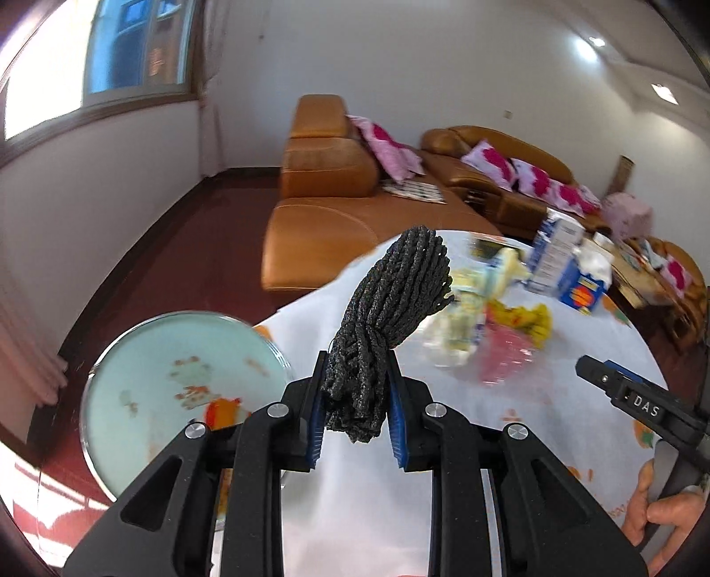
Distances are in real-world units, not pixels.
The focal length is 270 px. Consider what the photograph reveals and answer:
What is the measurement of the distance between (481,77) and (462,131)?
73.8 centimetres

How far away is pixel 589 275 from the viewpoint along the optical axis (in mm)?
314

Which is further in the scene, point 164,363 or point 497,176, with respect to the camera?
point 497,176

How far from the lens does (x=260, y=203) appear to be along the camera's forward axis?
2.005m

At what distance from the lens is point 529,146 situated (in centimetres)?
213.4

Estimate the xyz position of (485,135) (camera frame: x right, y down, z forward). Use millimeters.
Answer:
(1228, -1478, 2067)

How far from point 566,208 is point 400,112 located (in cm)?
186.0

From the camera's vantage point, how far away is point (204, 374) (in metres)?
0.304

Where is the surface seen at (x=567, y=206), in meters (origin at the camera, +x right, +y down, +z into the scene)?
(2.080, -0.837, 2.000)

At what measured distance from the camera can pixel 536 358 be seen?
258mm

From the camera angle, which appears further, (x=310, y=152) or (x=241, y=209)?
(x=241, y=209)

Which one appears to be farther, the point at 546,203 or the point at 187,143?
the point at 546,203

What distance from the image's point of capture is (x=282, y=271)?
0.794 meters

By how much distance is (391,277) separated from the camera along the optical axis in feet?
0.432

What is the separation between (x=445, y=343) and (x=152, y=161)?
185.0cm

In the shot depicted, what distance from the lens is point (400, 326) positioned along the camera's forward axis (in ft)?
0.407

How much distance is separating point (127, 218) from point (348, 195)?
47.89 inches

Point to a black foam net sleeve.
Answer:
(391, 306)
